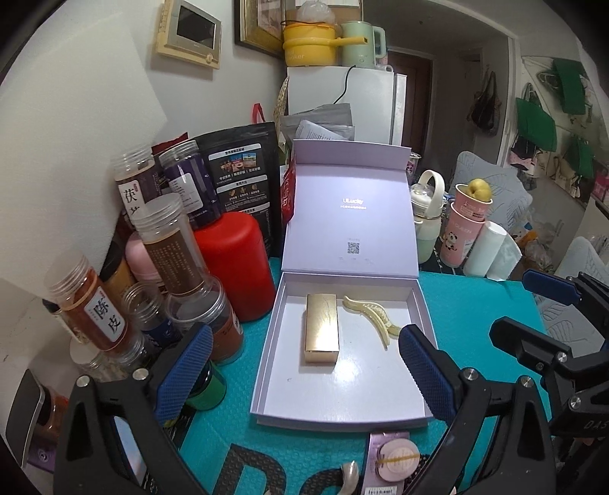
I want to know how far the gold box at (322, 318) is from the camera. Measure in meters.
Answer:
0.315 meters
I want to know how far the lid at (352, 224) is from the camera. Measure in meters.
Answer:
0.381 meters
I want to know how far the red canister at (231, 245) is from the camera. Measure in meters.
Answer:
0.280 meters
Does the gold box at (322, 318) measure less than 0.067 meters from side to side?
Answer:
yep
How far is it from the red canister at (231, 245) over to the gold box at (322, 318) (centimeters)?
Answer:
15.7 centimeters
